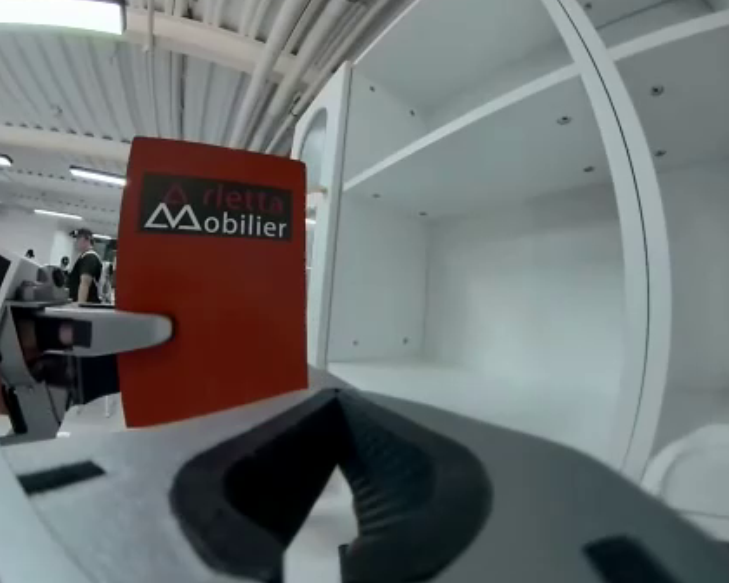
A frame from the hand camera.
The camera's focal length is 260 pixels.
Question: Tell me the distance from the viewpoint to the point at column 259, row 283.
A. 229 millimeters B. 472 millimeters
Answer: A. 229 millimeters

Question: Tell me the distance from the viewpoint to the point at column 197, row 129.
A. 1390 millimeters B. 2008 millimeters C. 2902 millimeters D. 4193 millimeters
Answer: B. 2008 millimeters

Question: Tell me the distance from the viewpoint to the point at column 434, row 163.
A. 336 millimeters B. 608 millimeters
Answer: A. 336 millimeters

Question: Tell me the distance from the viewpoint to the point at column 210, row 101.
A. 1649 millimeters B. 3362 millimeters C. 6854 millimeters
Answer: A. 1649 millimeters

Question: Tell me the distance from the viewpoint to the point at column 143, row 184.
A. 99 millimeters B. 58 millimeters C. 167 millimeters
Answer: C. 167 millimeters

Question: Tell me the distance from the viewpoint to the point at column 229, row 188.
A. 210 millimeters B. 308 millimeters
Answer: A. 210 millimeters

